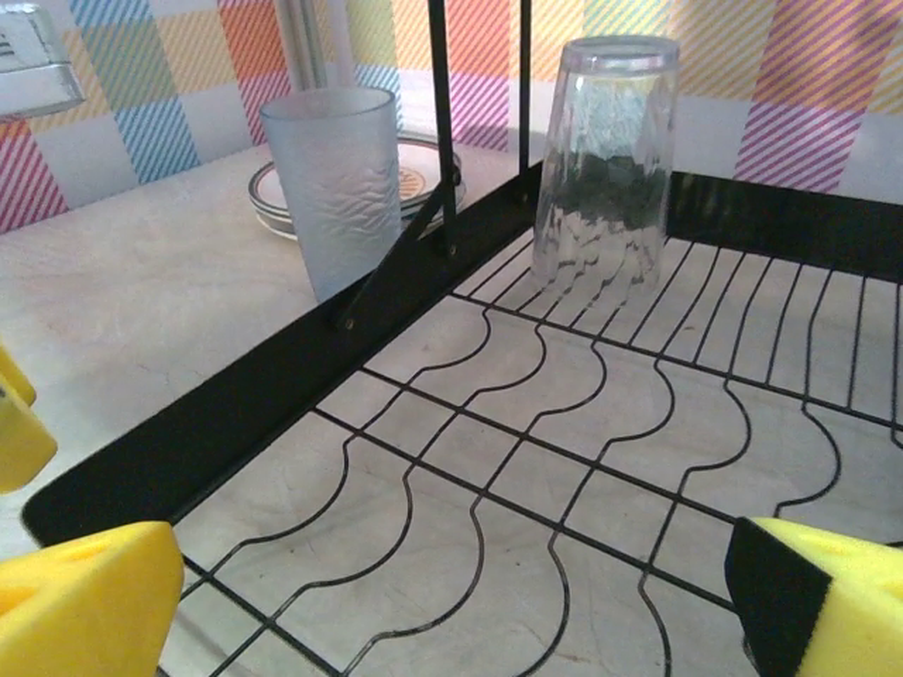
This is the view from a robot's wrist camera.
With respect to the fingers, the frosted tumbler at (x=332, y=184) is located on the left.
